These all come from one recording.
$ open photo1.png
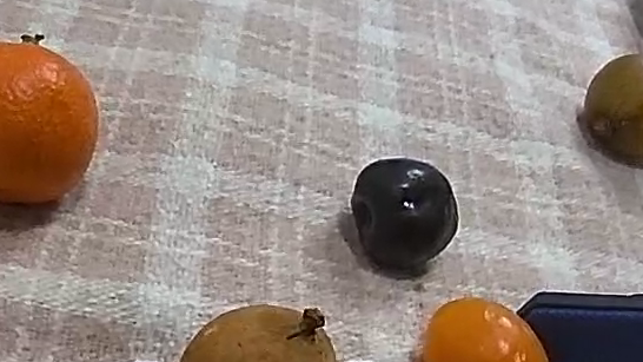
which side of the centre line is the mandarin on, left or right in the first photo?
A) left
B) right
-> A
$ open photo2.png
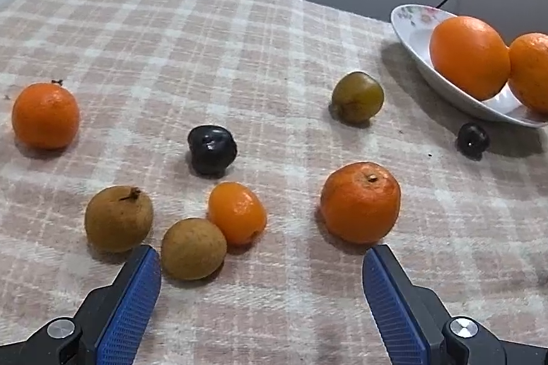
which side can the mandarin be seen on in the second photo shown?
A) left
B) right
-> B
